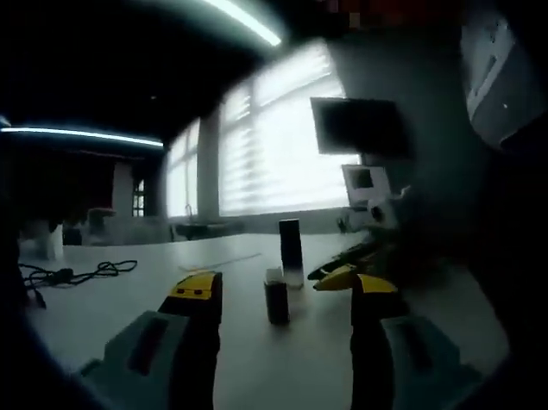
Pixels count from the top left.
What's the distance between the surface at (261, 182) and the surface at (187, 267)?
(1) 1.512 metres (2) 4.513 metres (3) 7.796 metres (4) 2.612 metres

(1) 1.512 metres

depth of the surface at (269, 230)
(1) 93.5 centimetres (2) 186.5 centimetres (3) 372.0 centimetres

(2) 186.5 centimetres

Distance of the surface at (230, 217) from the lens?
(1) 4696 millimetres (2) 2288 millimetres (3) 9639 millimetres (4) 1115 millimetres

(2) 2288 millimetres

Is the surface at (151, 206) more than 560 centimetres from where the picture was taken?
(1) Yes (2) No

(2) No

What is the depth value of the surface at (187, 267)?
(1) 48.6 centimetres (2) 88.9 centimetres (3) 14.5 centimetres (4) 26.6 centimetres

(1) 48.6 centimetres

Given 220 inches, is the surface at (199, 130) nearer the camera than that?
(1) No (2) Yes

(2) Yes

